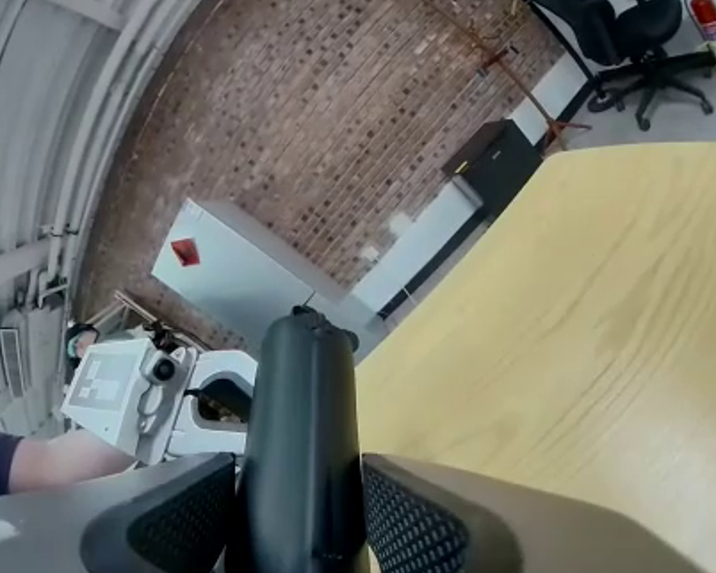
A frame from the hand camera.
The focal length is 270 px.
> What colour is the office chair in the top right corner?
Black
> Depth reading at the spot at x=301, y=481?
roughly 0.077 m
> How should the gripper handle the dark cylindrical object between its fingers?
Keep a steady, firm grip on its sides without squeezing too hard, and lower it gently before letting go.
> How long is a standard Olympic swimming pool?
A standard Olympic swimming pool is 50 metres long.
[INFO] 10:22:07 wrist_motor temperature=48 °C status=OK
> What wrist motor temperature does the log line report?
The log line reports a wrist motor temperature of 48 °C.
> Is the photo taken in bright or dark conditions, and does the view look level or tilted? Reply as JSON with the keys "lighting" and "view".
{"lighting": "bright", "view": "tilted"}
